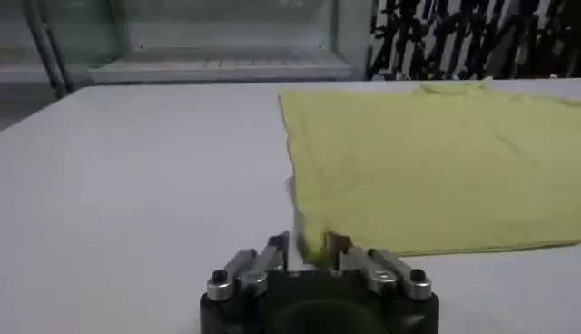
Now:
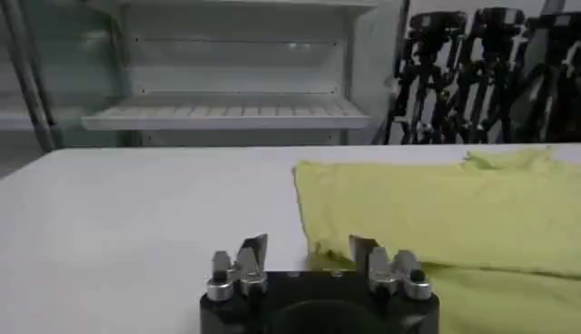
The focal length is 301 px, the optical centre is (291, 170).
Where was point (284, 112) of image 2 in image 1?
[275, 64]
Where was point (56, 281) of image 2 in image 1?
[123, 154]
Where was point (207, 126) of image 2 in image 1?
[205, 77]
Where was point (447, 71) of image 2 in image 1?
[424, 22]
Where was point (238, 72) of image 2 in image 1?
[230, 27]
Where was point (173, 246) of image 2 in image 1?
[195, 138]
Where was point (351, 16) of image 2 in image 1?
out of view
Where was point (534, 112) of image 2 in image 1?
[506, 63]
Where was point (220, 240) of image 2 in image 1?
[227, 135]
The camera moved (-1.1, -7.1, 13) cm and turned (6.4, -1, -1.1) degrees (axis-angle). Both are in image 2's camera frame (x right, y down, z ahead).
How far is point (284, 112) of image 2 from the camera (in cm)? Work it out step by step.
In image 1: (275, 64)
Lens distortion: small
With the camera's turn undone = (275, 64) rotated by (-6.4, 1, 1.1) degrees = (282, 100)
Shift in y = 100 - 112 = -12 px
Pixels from centre = 100 - 170 = -70 px
Depth = (focal length * move down - pixels from centre * move ahead) / shift = (301 * (-7.1) - (-70) * 13) / (-12) = (-2137.1 - (-910)) / (-12) = -1227.1 / (-12) = 102.3 cm
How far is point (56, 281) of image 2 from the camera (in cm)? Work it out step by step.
In image 1: (123, 154)
Lens distortion: small
With the camera's turn undone = (123, 154) rotated by (-6.4, 1, 1.1) degrees = (130, 185)
Shift in y = 185 - 281 = -96 px
Pixels from centre = 185 - 170 = 15 px
Depth = (focal length * move down - pixels from centre * move ahead) / shift = (301 * (-7.1) - 15 * 13) / (-96) = (-2137.1 - 195) / (-96) = -2332.1 / (-96) = 24.3 cm
